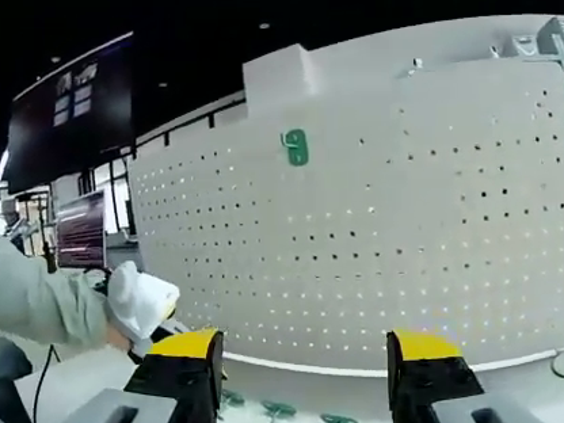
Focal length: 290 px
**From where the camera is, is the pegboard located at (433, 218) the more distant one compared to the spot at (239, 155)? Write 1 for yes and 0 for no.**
0

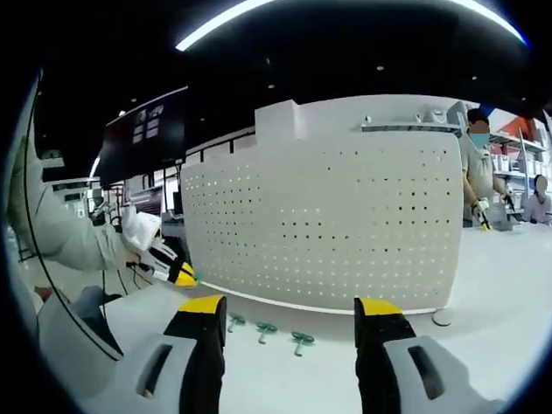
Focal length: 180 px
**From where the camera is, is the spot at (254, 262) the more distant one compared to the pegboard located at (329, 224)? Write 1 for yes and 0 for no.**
1

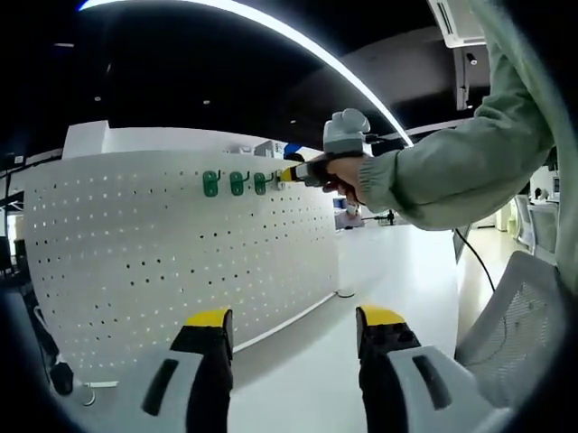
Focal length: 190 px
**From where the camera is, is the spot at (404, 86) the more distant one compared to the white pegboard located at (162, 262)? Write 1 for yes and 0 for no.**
1

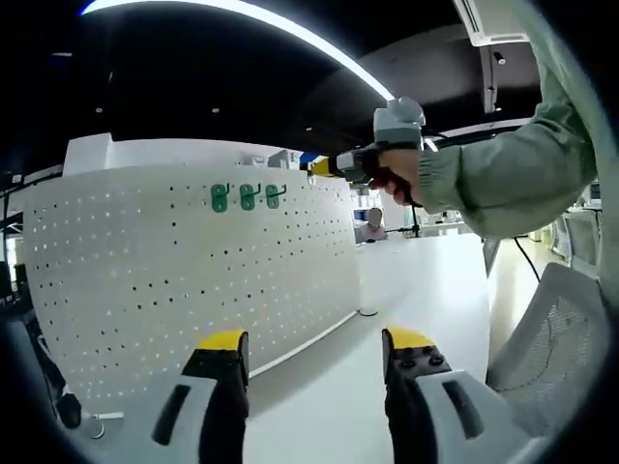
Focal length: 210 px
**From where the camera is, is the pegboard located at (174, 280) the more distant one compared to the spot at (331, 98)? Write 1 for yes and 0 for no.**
0

